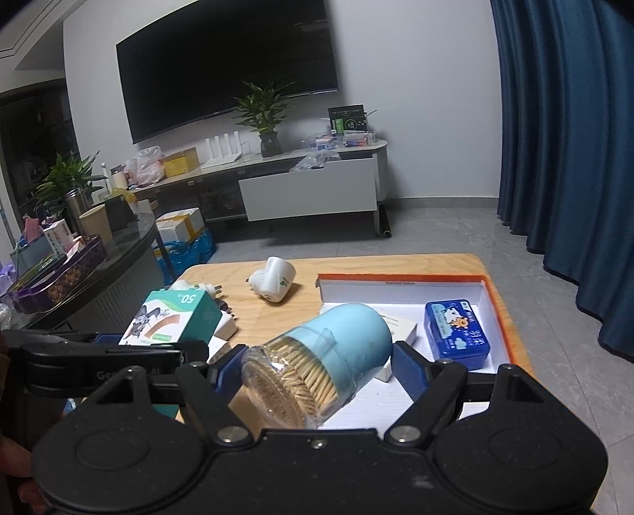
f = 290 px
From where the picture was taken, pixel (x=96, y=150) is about 165.9 cm away.
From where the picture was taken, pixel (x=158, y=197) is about 146.9 cm away.
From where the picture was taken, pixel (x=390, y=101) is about 136.0 cm away.
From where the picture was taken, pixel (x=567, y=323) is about 74.7 cm away.
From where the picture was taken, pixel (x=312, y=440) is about 5.5 cm away.
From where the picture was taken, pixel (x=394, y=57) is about 120.4 cm away.
